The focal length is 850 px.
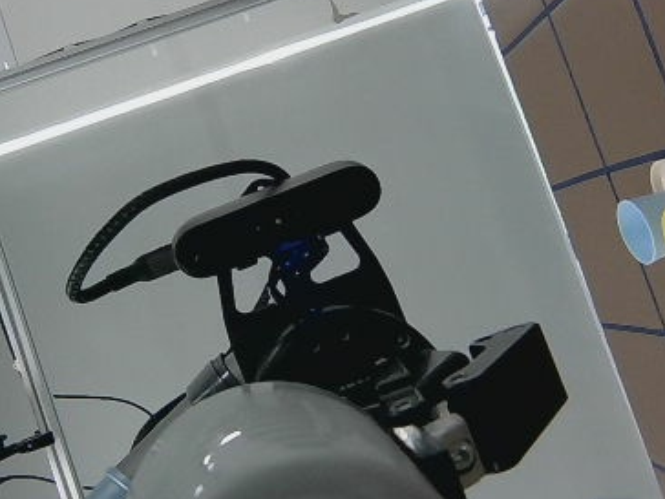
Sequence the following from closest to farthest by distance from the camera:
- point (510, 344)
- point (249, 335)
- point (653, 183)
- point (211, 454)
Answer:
point (211, 454)
point (510, 344)
point (249, 335)
point (653, 183)

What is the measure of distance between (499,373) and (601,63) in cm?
92.7

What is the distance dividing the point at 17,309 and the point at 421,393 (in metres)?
1.225

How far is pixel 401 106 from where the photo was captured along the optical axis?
2.564 m

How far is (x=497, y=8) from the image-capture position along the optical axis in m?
1.367

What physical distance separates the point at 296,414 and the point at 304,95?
2379mm

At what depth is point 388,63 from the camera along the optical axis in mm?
2567

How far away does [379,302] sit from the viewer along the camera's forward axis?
353 millimetres

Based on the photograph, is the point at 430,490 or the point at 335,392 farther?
the point at 335,392

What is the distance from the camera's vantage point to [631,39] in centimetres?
100.2

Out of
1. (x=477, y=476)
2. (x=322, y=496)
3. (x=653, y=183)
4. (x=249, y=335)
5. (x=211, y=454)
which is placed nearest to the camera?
(x=322, y=496)

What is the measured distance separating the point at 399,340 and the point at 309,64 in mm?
2317

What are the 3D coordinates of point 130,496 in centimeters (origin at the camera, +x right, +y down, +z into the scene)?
(-5.8, 7.1, 24.4)

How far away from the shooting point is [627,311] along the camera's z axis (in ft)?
4.289

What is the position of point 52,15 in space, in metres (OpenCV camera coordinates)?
(-0.898, -0.750, 2.643)

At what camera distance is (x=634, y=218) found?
954 millimetres

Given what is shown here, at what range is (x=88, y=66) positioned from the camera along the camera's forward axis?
1486 mm

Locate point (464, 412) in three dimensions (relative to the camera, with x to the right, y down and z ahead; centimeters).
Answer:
(3.7, 4.6, 24.4)

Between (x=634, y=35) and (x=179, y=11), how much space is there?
0.757 metres

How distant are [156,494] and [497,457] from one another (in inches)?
3.83

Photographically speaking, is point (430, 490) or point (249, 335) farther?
point (249, 335)

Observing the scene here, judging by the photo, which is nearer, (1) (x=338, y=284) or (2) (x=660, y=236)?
(1) (x=338, y=284)

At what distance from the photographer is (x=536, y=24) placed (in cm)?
124.6
